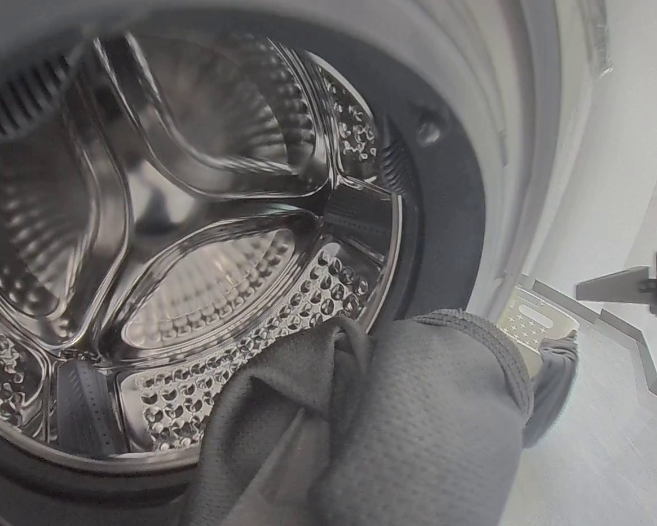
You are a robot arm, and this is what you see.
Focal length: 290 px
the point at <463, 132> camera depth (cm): 9.1
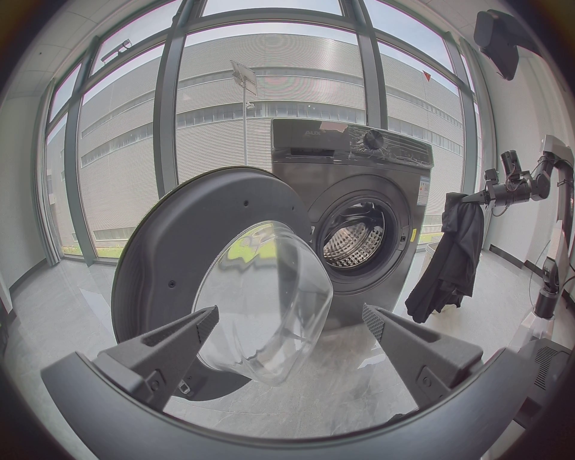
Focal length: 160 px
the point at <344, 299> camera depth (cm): 57.3
